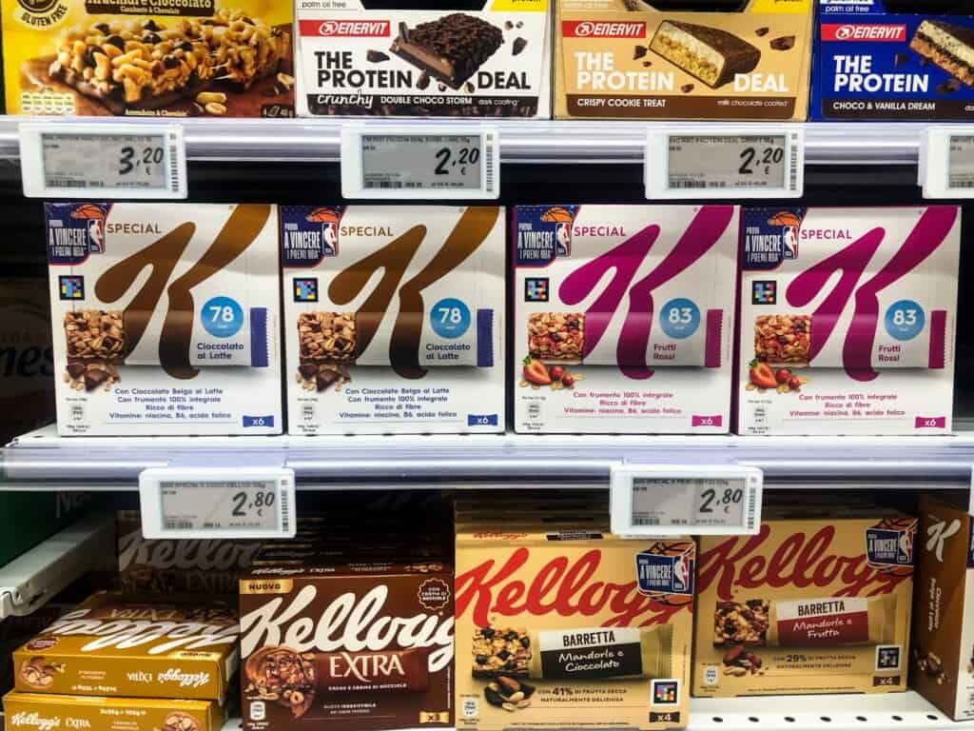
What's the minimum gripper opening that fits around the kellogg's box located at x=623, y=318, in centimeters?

Looks like 12.7 centimeters.

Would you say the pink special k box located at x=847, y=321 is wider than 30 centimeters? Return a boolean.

False

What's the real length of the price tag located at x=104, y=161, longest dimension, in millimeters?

I make the price tag located at x=104, y=161 about 86 millimeters.

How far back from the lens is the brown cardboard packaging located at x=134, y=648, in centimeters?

That's 59.6 centimeters.

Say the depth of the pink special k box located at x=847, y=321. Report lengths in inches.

Somewhere near 23.5 inches.

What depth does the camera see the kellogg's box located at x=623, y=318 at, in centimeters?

Roughly 59.6 centimeters.

